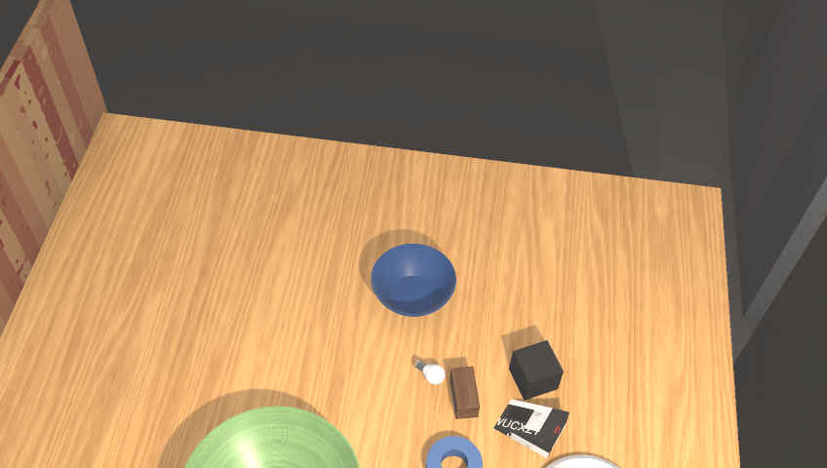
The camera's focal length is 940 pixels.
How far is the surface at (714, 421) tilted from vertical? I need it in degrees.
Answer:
90 degrees.
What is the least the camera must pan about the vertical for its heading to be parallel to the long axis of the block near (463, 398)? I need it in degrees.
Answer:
8 degrees.
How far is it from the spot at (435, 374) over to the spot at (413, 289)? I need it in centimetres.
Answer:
14.2 centimetres.
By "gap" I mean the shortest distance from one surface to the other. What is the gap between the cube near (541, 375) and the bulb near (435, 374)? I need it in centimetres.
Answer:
8.3 centimetres.
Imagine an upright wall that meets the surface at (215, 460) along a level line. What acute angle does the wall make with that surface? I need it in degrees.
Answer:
49 degrees.
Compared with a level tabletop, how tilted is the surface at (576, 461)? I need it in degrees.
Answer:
21 degrees.
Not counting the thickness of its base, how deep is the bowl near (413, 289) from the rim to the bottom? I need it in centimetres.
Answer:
3.9 centimetres.
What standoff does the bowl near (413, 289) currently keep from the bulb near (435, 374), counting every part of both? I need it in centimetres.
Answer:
5.5 centimetres.
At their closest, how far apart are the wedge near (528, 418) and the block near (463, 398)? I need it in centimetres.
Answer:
2.3 centimetres.
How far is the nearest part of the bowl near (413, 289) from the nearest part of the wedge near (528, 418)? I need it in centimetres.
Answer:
14.4 centimetres.
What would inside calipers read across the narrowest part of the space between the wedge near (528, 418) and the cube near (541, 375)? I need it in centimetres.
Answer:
0.6 centimetres.
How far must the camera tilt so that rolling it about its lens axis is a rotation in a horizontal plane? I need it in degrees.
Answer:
36 degrees.
